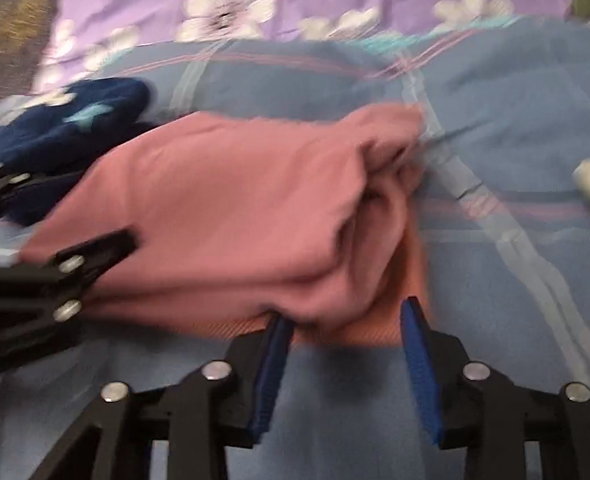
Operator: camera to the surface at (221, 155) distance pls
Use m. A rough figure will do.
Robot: 0.20 meters
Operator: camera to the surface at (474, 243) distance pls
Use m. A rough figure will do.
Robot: 0.18 meters
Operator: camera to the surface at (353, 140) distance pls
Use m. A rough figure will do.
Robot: 0.16 meters
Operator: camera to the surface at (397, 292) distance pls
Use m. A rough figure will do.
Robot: 0.14 meters
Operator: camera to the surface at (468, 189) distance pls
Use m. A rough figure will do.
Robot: 0.25 meters
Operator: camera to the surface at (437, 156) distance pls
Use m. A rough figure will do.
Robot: 0.30 meters
